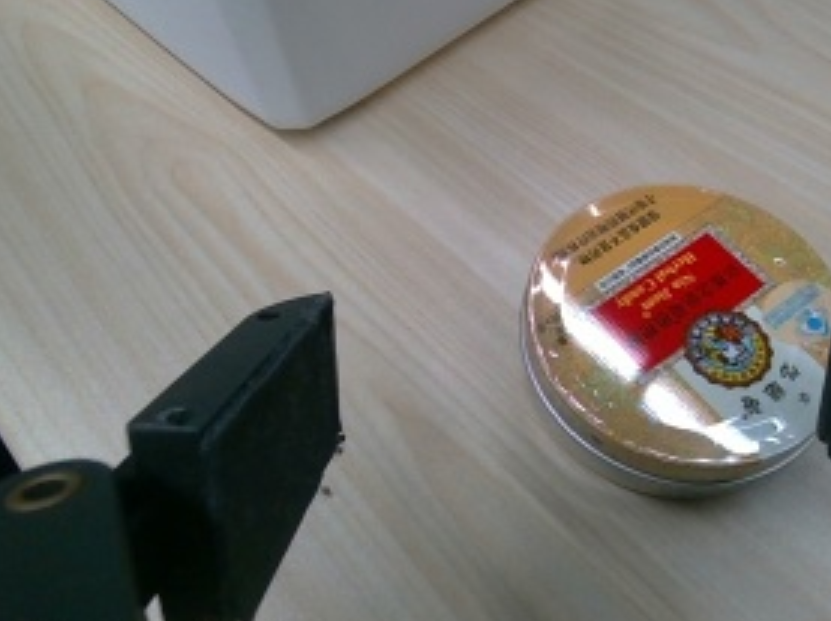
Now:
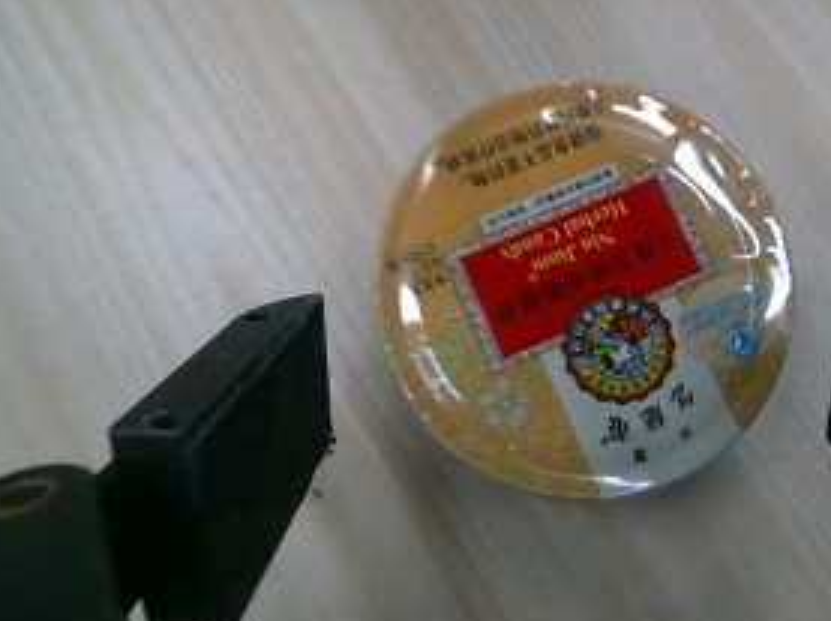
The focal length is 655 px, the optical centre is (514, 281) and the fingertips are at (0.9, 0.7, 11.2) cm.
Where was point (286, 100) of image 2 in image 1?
[408, 267]
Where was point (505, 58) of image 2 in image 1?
[558, 205]
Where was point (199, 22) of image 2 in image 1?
[333, 231]
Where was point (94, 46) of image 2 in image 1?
[259, 263]
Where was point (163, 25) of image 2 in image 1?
[307, 238]
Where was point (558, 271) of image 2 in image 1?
[663, 306]
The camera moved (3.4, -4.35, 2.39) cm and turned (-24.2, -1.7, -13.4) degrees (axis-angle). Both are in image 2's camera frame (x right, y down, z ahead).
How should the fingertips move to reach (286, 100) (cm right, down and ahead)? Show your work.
Match in image 1: (408, 267)
Lens distortion: small
Without the rotation = (408, 267) rotated by (24.2, 1.7, 13.4) degrees = (459, -53)
Shift in x = 459 − 286 = 173 px
Pixels from centre = 459 − 514 = -55 px
Depth = (focal length × move right − pixels from centre × move ahead) / shift = (655 × 3.4 − (-55) × 2.39) / 173 = (2227 − (-131.45)) / 173 = 2358.45 / 173 = 13.6 cm
Right of the camera = (x − centre x) × depth / focal length = (286 − 514) × 13.6 / 655 = -4.7 cm
Down from the camera = (y − centre y) × depth / focal length = (100 − 281) × 13.6 / 655 = -3.8 cm
Offset = (right, down, depth) − fingertips = (-4.7, -3.8, 13.6) − (0.9, 0.7, 11.2) = (-5.6, -4.5, 2.4) cm
Would the fingertips close on that exact spot? no
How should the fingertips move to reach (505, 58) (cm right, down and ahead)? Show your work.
Match in image 1: (558, 205)
Lens distortion: small
Without the rotation = (558, 205) rotated by (24.2, 1.7, 13.4) degrees = (641, -90)
Shift in y = -90 − 58 = -148 px
Pixels from centre = -90 − 281 = -371 px
Depth = (focal length × move down − pixels from centre × move ahead) / shift = (655 × (-4.35) − (-371) × 2.39) / (-148) = (-2849.25 − (-886.69)) / (-148) = -1962.56 / (-148) = 13.3 cm
Right of the camera = (x − centre x) × depth / focal length = (505 − 514) × 13.3 / 655 = -0.2 cm
Down from the camera = (y − centre y) × depth / focal length = (58 − 281) × 13.3 / 655 = -4.5 cm
Offset = (right, down, depth) − fingertips = (-0.2, -4.5, 13.3) − (0.9, 0.7, 11.2) = (-1.1, -5.2, 2.1) cm
Would the fingertips close on that exact spot? no
